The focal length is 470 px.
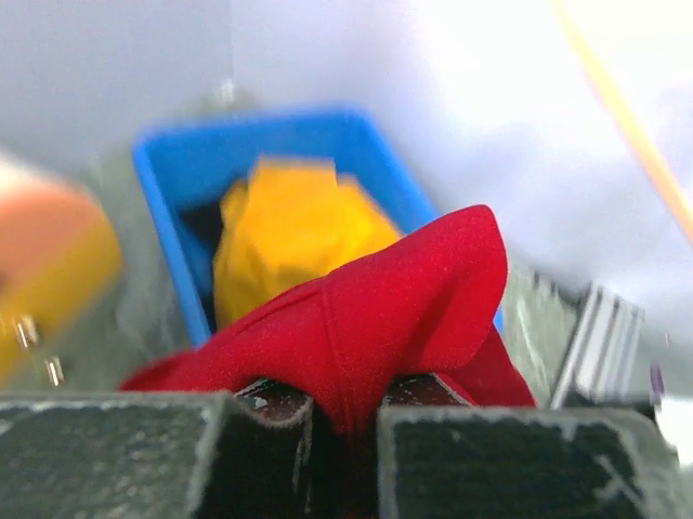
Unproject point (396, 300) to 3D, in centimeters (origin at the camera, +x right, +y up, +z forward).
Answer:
(0.9, -0.7, 8.2)

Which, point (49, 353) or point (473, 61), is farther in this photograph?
point (473, 61)

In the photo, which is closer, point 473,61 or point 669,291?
point 473,61

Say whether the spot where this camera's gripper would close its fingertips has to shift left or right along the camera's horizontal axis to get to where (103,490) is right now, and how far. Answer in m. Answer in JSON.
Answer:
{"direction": "left", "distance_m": 0.022}

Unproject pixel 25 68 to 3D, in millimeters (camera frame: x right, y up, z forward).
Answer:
(-355, 213, 547)

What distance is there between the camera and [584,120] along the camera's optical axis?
21.75 inches

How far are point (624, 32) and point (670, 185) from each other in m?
0.196

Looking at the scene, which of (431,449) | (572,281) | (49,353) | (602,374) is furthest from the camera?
(572,281)

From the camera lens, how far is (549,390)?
591mm

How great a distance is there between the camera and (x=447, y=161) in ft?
2.317

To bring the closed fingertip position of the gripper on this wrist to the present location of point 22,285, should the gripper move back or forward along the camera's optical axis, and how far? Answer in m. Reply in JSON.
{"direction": "forward", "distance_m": 0.232}

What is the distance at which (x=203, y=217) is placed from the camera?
61.5 centimetres

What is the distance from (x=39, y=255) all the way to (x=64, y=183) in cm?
33.8

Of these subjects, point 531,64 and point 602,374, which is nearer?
point 531,64

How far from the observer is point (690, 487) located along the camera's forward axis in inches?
21.09

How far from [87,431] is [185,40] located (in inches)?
31.16

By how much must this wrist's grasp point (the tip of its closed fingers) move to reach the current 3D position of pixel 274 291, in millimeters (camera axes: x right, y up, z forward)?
(-72, -11, 291)

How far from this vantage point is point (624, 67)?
0.494m

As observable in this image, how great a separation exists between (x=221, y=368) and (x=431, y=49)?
614 mm

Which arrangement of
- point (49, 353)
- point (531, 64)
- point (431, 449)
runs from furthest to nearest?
1. point (531, 64)
2. point (49, 353)
3. point (431, 449)

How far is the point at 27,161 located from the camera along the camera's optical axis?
2.002ft

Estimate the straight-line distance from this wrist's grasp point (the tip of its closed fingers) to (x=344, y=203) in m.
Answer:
0.371

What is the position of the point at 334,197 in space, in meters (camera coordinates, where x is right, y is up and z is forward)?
(-0.012, 0.068, 0.512)

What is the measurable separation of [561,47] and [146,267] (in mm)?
567

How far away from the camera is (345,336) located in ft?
0.264

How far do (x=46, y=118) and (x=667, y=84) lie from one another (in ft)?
2.382

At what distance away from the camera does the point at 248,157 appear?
25.13 inches
